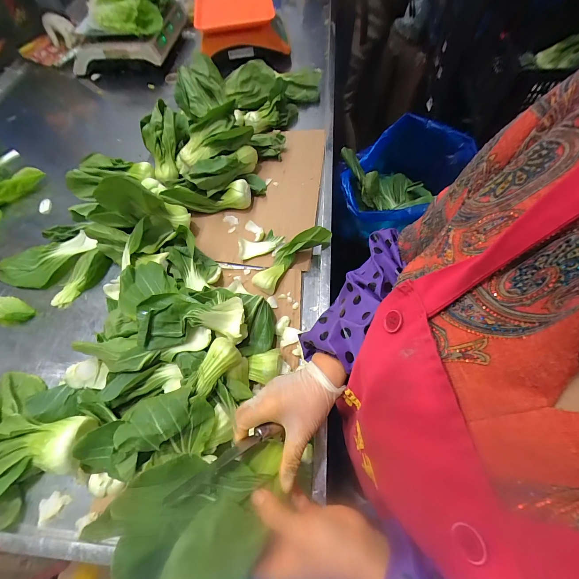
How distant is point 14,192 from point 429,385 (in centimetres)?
90.4

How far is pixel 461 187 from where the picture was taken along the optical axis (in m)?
0.260

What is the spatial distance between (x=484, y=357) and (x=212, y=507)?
0.835ft

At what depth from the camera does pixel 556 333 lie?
0.498 ft

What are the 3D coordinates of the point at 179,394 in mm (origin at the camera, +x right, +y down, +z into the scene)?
(-145, 139, 385)

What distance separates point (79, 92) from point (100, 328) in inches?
36.76

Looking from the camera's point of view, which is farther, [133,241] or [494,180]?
[133,241]

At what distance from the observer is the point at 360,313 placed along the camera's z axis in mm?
349

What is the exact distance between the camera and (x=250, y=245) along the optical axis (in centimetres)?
57.7

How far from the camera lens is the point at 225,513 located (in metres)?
0.259

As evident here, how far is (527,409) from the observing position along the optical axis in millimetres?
162

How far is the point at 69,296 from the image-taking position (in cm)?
55.8

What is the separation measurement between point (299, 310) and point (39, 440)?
0.421m

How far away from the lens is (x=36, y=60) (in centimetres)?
90.4

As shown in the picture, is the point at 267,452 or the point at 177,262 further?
the point at 177,262

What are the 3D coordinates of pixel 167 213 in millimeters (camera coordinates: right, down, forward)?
(-233, -145, 555)

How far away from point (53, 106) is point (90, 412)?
1075mm

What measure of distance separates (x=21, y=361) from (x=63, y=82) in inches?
37.13

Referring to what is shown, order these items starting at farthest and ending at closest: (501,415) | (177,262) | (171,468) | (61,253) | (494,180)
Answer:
(61,253), (177,262), (171,468), (494,180), (501,415)

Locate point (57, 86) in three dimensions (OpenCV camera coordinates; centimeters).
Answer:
(-75.1, -65.6, 94.2)

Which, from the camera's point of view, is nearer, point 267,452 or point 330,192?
point 267,452

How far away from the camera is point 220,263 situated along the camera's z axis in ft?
1.905

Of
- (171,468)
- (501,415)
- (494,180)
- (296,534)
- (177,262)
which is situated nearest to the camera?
(501,415)
